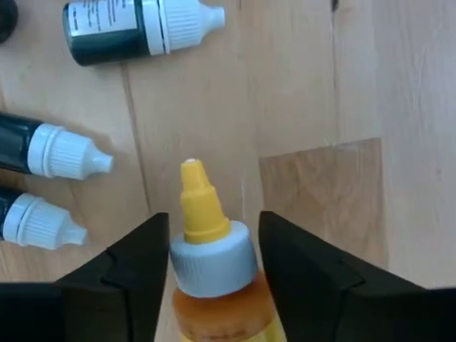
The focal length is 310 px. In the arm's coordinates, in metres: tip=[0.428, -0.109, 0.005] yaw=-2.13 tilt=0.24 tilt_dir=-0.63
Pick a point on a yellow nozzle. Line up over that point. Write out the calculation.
Yellow nozzle: at (203, 209)
Spot straight below the gripper: (216, 227)
Offset right in the image ≈ -0.005 m
Offset up in the image ≈ 0.010 m
Image right, in the arm's axes = (cos(yaw), sin(yaw)) = (cos(-2.13), sin(-2.13)) = (-0.531, -0.848)
Image up, in the arm's axes = (-sin(yaw), cos(yaw)) = (0.848, -0.531)
Move = offset right × image right + offset up × image up = -0.005 × (-0.531, -0.848) + 0.010 × (0.848, -0.531) = (0.011, -0.001) m
New position = tip + move = (0.428, -0.109) + (0.011, -0.001) = (0.439, -0.110) m
Length of the move = √(0.011² + (-0.001)²) = 0.011 m
Lined up before moving (within 0.02 m)? 0.011 < 0.02, so yes
